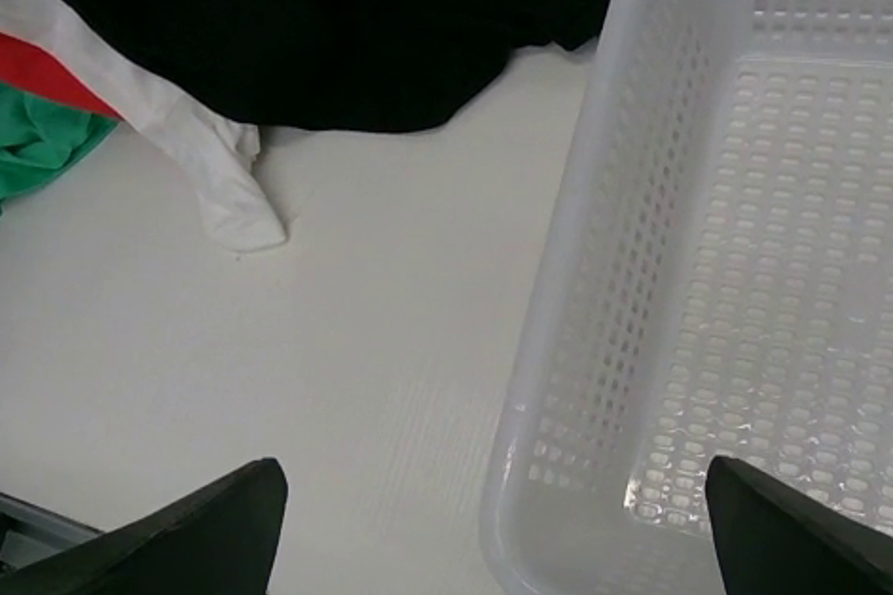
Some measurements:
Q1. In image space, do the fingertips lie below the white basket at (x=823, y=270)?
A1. yes

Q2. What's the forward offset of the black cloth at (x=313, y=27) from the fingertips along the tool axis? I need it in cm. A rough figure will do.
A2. approximately 39 cm

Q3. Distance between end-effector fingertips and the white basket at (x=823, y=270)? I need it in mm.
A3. approximately 295 mm

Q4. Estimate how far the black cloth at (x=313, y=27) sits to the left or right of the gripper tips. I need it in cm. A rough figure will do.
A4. left by 12 cm

